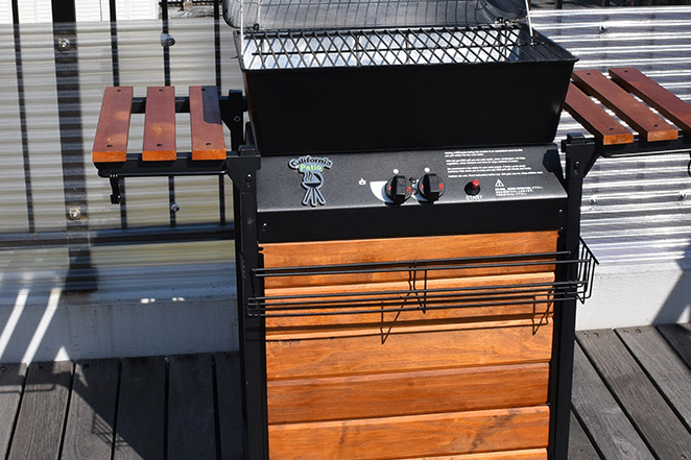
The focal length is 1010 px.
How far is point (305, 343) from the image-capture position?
1812 millimetres

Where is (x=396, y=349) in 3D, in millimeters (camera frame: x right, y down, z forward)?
(91, 212, 1836)

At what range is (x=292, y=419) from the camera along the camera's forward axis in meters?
1.86

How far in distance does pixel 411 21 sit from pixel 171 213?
0.90 m

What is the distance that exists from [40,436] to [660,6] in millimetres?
1882

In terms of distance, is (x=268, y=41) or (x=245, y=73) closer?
(x=245, y=73)

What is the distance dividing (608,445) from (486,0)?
3.44 feet

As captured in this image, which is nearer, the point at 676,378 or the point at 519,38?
the point at 519,38

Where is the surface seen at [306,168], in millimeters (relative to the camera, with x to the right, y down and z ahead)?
(-67, -107, 1730)

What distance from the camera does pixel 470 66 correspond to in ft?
5.39

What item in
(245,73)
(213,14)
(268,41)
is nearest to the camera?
(245,73)

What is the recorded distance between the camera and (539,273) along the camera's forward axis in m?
1.81

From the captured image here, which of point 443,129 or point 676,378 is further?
point 676,378

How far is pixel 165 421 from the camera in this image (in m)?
2.46

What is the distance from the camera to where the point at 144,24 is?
2495 mm

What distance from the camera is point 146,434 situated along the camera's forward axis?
241cm

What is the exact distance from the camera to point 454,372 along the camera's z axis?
73.4 inches

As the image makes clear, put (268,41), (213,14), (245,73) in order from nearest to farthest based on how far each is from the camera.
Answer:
1. (245,73)
2. (268,41)
3. (213,14)

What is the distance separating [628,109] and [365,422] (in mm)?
793

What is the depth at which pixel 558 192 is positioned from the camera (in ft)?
5.78

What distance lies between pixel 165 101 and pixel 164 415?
0.85 metres

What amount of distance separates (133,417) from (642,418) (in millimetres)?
1219

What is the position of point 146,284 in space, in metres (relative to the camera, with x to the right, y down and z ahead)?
(-0.53, 0.14, 2.70)
